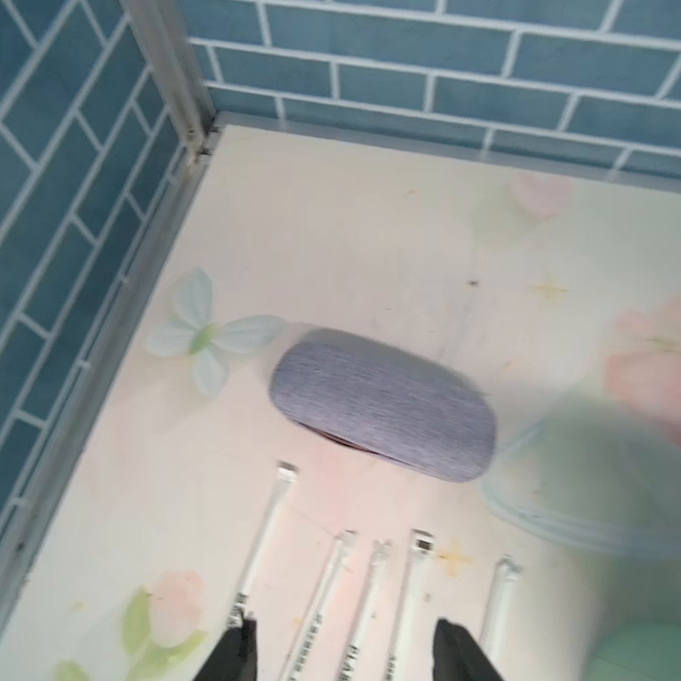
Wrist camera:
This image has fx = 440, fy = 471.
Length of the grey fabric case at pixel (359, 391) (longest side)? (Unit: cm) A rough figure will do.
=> 16 centimeters.
